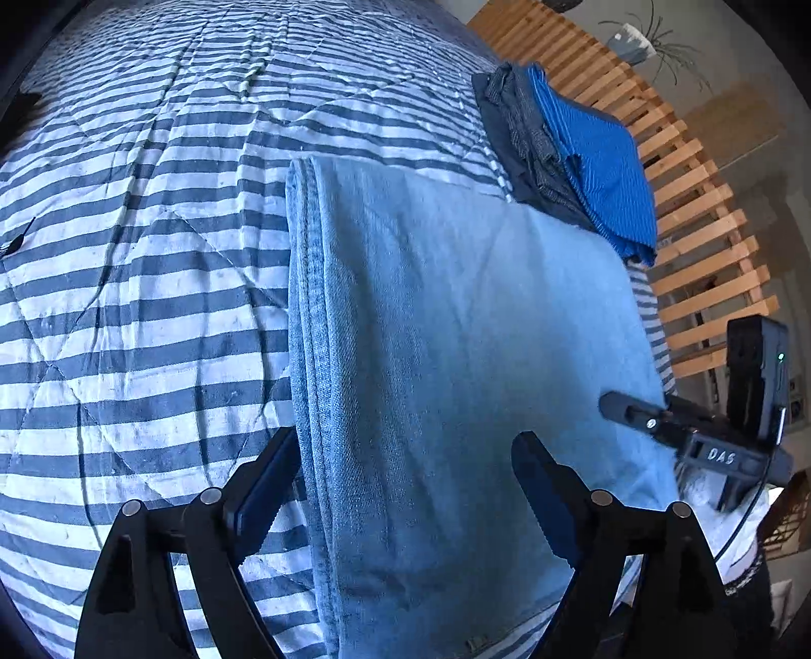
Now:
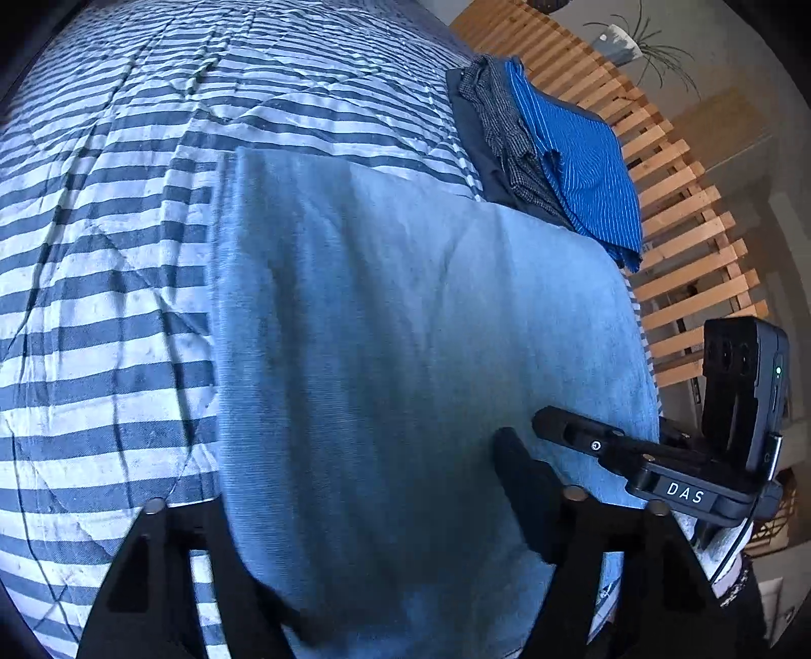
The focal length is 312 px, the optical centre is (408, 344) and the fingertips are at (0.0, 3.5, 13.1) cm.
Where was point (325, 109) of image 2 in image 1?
[373, 115]
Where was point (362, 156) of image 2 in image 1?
[408, 159]
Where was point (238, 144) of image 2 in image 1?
[300, 146]
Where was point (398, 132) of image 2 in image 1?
[437, 137]
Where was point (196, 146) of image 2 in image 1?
[262, 145]
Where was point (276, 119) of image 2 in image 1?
[330, 123]
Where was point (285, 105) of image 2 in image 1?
[337, 110]
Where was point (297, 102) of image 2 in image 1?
[348, 107]
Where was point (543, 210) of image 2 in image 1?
[566, 209]
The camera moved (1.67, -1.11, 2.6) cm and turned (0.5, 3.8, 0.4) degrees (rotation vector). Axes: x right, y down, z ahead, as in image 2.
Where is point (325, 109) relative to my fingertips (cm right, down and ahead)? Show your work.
Same point in image 1: (373, 115)
Lens distortion: too large to triangulate
Depth ≈ 17.7 cm
Right of the camera ≈ -6.2 cm
Down from the camera ≈ -17.5 cm
Offset = (right, down, depth) - fingertips = (-6.2, -17.5, 17.7) - (0.0, 3.5, 13.1) = (-6.2, -21.0, 4.6) cm
If I closed now, would that point be between the fingertips? no
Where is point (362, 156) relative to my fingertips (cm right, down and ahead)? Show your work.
Same point in image 1: (408, 159)
Lens distortion: too large to triangulate
Depth ≈ 18.1 cm
Right of the camera ≈ -3.1 cm
Down from the camera ≈ -12.7 cm
Offset = (right, down, depth) - fingertips = (-3.1, -12.7, 18.1) - (0.0, 3.5, 13.1) = (-3.1, -16.2, 5.0) cm
If I closed now, would that point be between the fingertips? no
